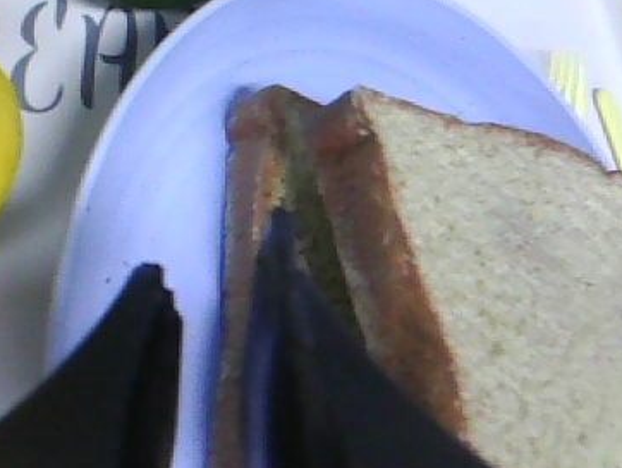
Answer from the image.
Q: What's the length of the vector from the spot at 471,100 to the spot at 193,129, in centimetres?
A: Estimated: 11.1 cm.
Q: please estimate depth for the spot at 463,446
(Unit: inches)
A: Maybe 3.2 in.
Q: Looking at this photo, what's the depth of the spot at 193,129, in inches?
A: 8.7 in or so.
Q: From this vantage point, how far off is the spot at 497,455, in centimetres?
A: I'd estimate 18.9 cm.
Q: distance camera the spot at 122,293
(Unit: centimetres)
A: Roughly 11.3 cm.
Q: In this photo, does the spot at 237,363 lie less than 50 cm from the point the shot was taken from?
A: Yes.
